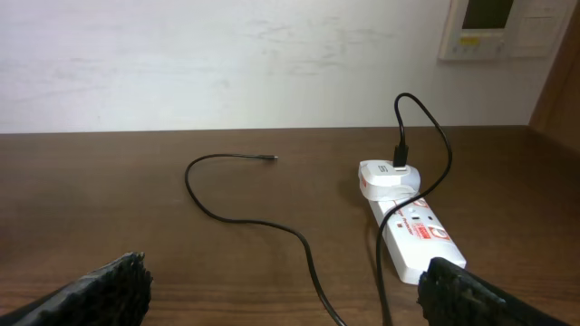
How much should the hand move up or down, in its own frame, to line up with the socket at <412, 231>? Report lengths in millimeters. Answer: The up/down move of the end effector in its own frame that lines it up with the socket at <412, 231> is 127 millimeters down.
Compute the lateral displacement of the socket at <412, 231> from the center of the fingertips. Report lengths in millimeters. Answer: Looks like 134 millimeters to the right.
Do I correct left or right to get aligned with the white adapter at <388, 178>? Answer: Pretty sure it's right.
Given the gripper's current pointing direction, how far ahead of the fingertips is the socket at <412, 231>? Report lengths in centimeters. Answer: 18.5 centimeters forward.
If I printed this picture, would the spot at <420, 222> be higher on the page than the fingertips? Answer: Yes.
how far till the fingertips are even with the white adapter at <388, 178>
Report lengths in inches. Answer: 9.7 inches forward.
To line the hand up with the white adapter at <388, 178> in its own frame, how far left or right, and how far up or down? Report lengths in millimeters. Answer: Move 121 millimeters to the right and 96 millimeters down.
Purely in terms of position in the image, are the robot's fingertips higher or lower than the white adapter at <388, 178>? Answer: In the image, the robot's fingertips appear lower than the white adapter at <388, 178>.
